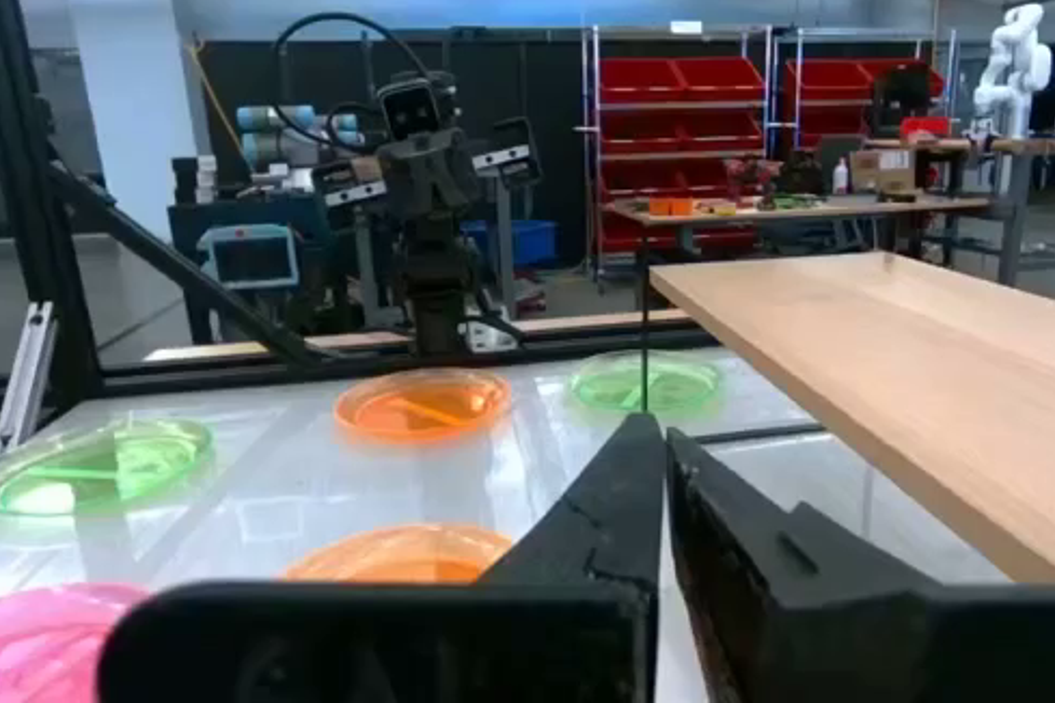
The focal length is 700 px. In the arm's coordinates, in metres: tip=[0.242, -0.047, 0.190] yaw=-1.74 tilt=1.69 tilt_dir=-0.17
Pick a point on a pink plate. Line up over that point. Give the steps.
Pink plate: pixel (7, 650)
Spot straight below the gripper: below the picture
Error right in the picture ≈ -0.309 m
Error up in the picture ≈ 0.200 m
Picture right, in the arm's axes = (cos(yaw), sin(yaw)) = (cos(-1.74), sin(-1.74)) = (-0.168, -0.986)
Picture up, in the arm's axes = (-sin(yaw), cos(yaw)) = (0.986, -0.168)
Move = error right * picture right + error up * picture up = -0.309 * (-0.168, -0.986) + 0.200 * (0.986, -0.168) = (0.249, 0.271) m
Goal = tip + move = (0.242, -0.047) + (0.249, 0.271) = (0.491, 0.224) m
Length of the move = sqrt(0.249^2 + 0.271^2) = 0.368 m
Lined up before the move (within 0.02 m)? 0.368 >= 0.02, so no
